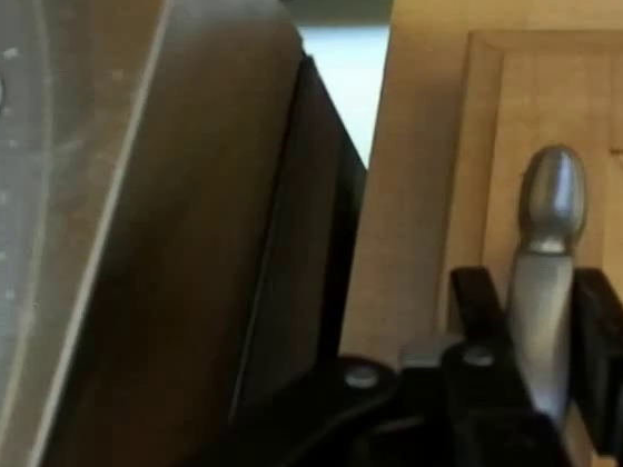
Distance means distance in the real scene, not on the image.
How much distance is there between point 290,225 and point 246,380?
3.8 cm

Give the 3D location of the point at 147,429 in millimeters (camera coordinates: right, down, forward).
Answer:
(-26, 32, 134)

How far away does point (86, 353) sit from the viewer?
0.120 m

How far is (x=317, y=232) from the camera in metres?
0.200

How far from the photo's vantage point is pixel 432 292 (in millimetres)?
202

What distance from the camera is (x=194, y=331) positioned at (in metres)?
0.147

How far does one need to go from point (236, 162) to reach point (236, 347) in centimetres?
3.6

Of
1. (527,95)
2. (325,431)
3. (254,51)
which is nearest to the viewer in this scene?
(325,431)

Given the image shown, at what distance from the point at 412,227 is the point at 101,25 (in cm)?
10.0

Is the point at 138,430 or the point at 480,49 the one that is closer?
the point at 138,430

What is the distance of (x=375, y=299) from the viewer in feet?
0.678

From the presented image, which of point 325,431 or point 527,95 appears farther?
point 527,95

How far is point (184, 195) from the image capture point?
5.60 inches

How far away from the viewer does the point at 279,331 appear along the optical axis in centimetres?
18.0

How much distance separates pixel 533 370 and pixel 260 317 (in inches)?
2.24

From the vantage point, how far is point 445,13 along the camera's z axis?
23.8 cm

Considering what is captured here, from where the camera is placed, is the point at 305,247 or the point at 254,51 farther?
the point at 305,247

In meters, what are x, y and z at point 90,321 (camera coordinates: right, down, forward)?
(-0.031, 0.013, 0.120)

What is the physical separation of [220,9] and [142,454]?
3.12 inches

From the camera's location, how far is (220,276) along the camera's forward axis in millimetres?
155

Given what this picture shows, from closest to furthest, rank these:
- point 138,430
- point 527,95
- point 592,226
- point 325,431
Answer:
point 325,431 < point 138,430 < point 592,226 < point 527,95

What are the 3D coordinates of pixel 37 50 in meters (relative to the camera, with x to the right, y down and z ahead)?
(-0.044, -0.030, 0.139)

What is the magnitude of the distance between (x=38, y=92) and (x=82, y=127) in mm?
11
